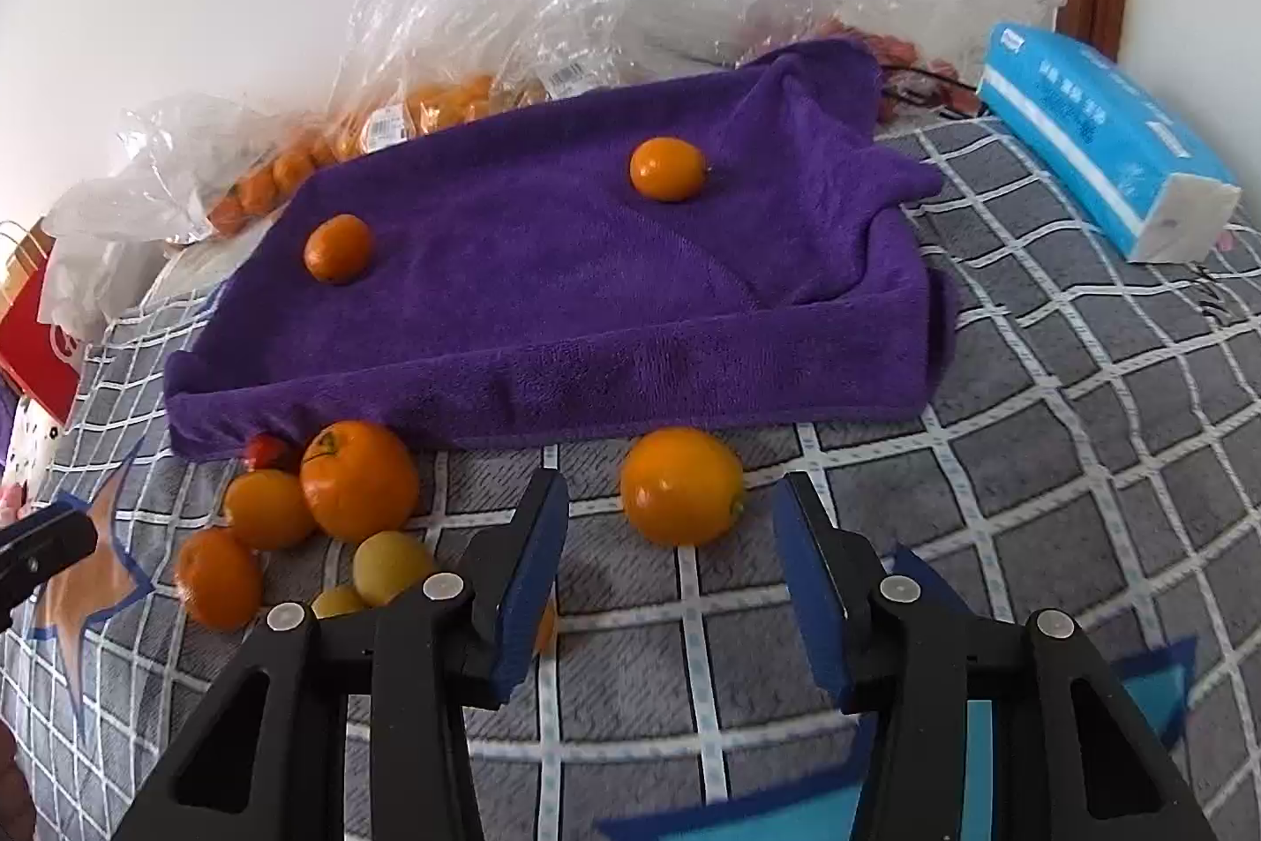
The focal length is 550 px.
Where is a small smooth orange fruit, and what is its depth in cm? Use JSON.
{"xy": [680, 484], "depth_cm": 13.9}
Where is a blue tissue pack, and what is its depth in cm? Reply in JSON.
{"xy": [1077, 133], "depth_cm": 19.8}
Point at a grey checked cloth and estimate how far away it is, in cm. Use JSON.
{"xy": [1122, 484], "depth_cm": 12.6}
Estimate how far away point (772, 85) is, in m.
0.277
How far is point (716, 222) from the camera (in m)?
0.244
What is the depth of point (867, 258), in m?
0.189
